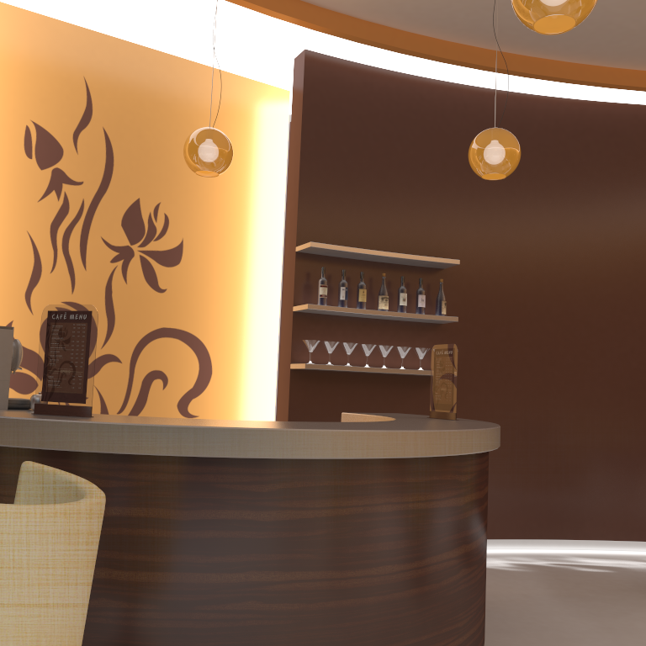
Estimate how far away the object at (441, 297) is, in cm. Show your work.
Edge pixels: (440, 279), (440, 315)
Physical span ≈ 28.7 cm
Span in pixels = 315 − 279 = 36 px
Focal length ≈ 750 px
Distance = focal length × physical span ÷ span in pixels = 750 × 28.7 ÷ 36 = 597.9 cm
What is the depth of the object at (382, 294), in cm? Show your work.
Edge pixels: (383, 273), (383, 311)
Physical span ≈ 28.6 cm
Span in pixels = 311 − 273 = 38 px
Distance = focal length × physical span ÷ span in pixels = 750 × 28.6 ÷ 38 = 564.5 cm
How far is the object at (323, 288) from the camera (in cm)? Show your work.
Edge pixels: (323, 267), (322, 305)
Physical span ≈ 27.8 cm
Span in pixels = √((323 − 322)² + (305 − 267)²) = 38 px
Distance = focal length × physical span ÷ span in pixels = 750 × 27.8 ÷ 38 = 548.7 cm
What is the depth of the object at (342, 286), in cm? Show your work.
Edge pixels: (344, 269), (343, 307)
Physical span ≈ 28.2 cm
Span in pixels = √((344 − 343)² + (307 − 269)²) = 38 px
Distance = focal length × physical span ÷ span in pixels = 750 × 28.2 ÷ 38 = 556.6 cm
